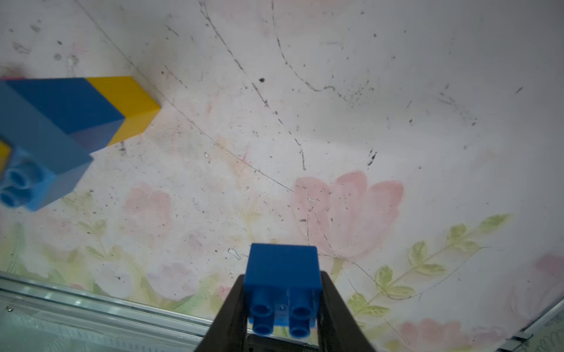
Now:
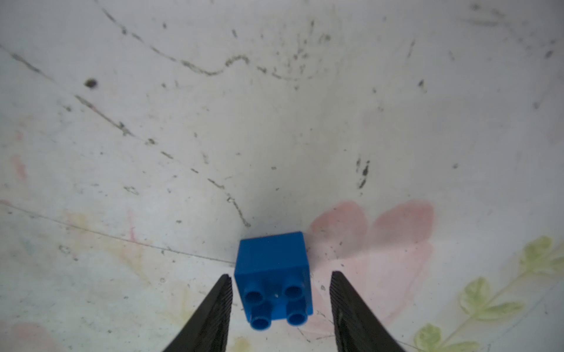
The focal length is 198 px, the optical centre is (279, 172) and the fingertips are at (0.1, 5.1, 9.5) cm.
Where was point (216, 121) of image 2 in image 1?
[310, 111]
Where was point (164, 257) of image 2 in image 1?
[254, 174]
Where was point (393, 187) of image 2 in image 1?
[385, 170]
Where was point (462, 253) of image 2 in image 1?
[415, 221]
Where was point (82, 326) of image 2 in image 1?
[190, 203]
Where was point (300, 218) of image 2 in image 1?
[333, 173]
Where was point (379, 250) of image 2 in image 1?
[369, 205]
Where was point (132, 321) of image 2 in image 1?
[218, 209]
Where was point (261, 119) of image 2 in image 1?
[330, 117]
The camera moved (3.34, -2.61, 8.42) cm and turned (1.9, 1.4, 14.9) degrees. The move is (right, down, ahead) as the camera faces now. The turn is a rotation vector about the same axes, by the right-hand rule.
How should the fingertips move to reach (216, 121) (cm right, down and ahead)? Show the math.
In image 1: (310, 111)
Lens distortion: small
With the camera's turn undone = (310, 111) rotated by (-1.9, -1.4, -14.9) degrees = (289, 113)
Parallax in x = 289 - 216 = 73 px
Pixels from centre = 289 - 279 = 10 px
Depth = (focal length * move right - pixels from centre * move ahead) / parallax = (198 * 3.34 - 10 * 8.42) / 73 = (661.32 - 84.2) / 73 = 577.12 / 73 = 7.9 cm
Right of the camera = (x - centre x) * depth / focal length = (216 - 279) * 7.9 / 198 = -2.5 cm
Down from the camera = (y - centre y) * depth / focal length = (121 - 172) * 7.9 / 198 = -2.0 cm
From the fingertips = (right, down, depth) - fingertips = (-2.5, -2.0, 7.9) - (0.1, 5.1, 9.5) = (-2.6, -7.1, -1.6) cm
Between the fingers? no
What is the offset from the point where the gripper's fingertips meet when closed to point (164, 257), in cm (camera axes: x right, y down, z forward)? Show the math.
In image 1: (254, 174)
Lens distortion: small
With the camera's turn undone = (254, 174) rotated by (-1.9, -1.4, -14.9) degrees = (251, 188)
Parallax in x = 251 - 164 = 87 px
Pixels from centre = 251 - 279 = -28 px
Depth = (focal length * move right - pixels from centre * move ahead) / parallax = (198 * 3.34 - (-28) * 8.42) / 87 = (661.32 - (-235.76)) / 87 = 897.08 / 87 = 10.3 cm
Right of the camera: about -6.0 cm
Down from the camera: about 4.2 cm
From the fingertips = (right, down, depth) - fingertips = (-6.0, 4.2, 10.3) - (0.1, 5.1, 9.5) = (-6.1, -0.9, 0.8) cm
Between the fingers? no
